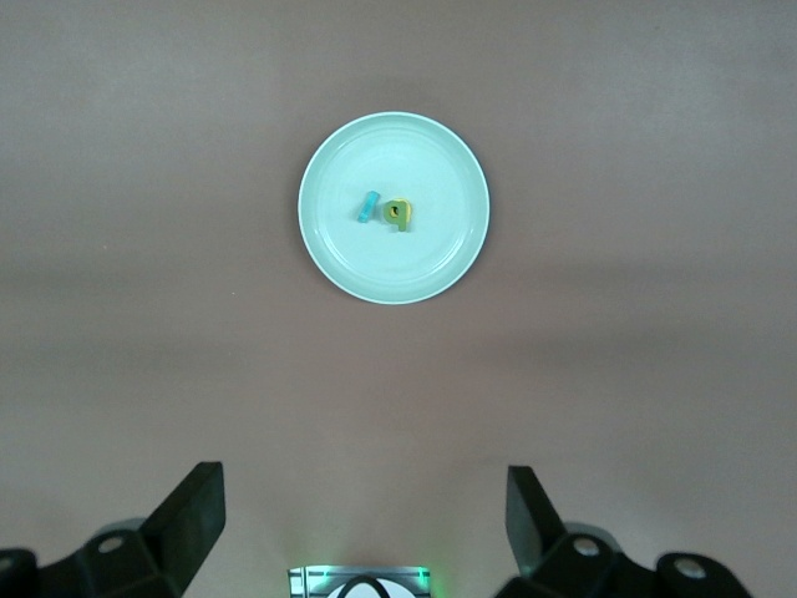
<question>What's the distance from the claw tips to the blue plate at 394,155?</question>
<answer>around 39.9 centimeters</answer>
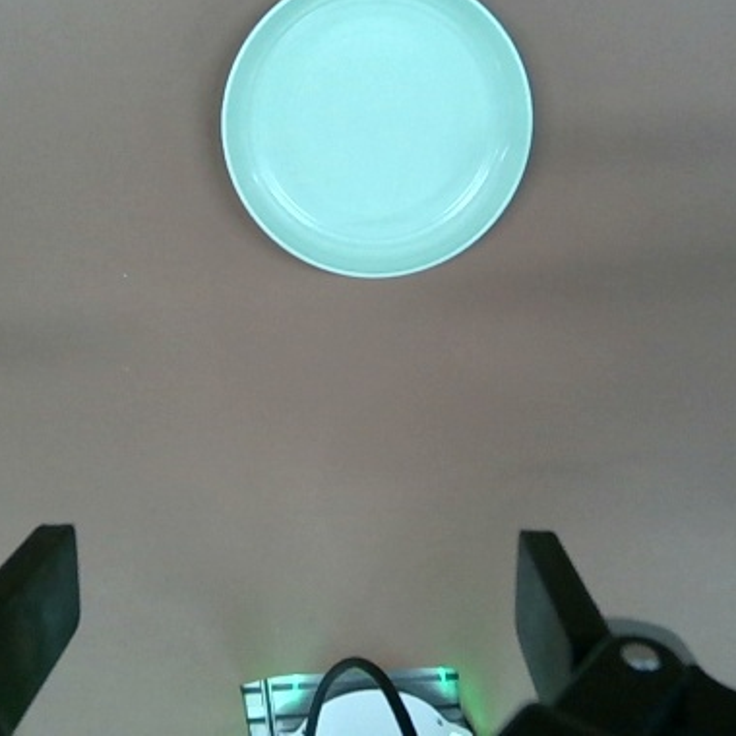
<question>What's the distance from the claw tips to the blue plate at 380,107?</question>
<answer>around 37.1 centimeters</answer>
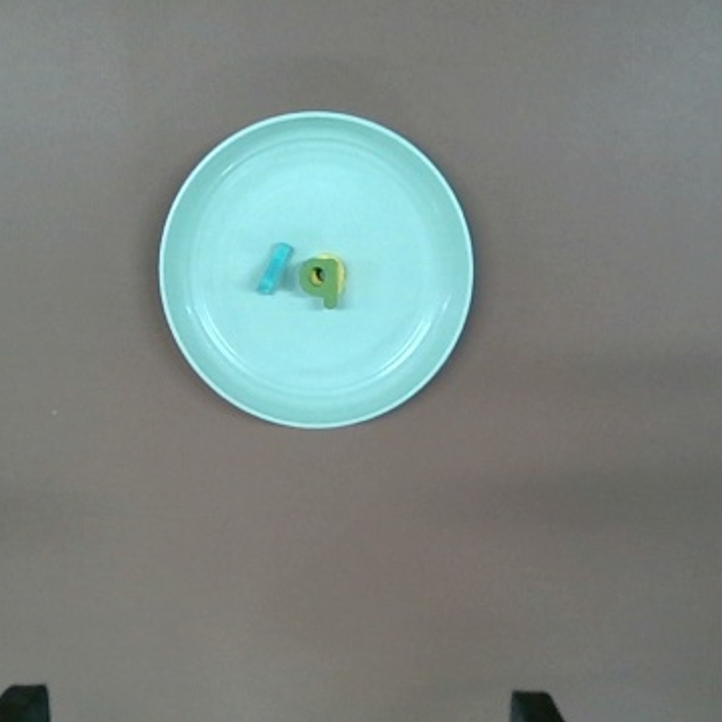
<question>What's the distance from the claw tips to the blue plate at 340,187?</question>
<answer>around 39.4 centimeters</answer>
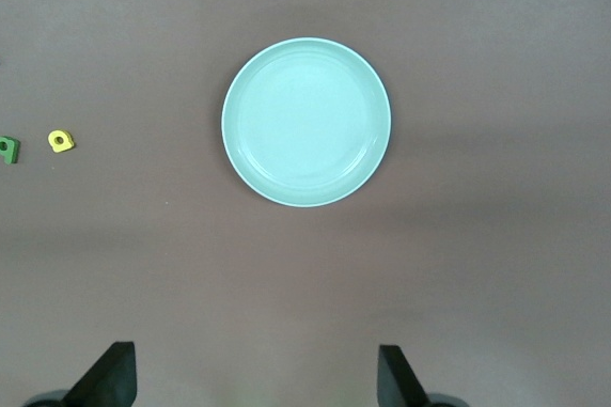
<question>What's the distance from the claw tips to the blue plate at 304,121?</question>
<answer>around 37.6 centimeters</answer>
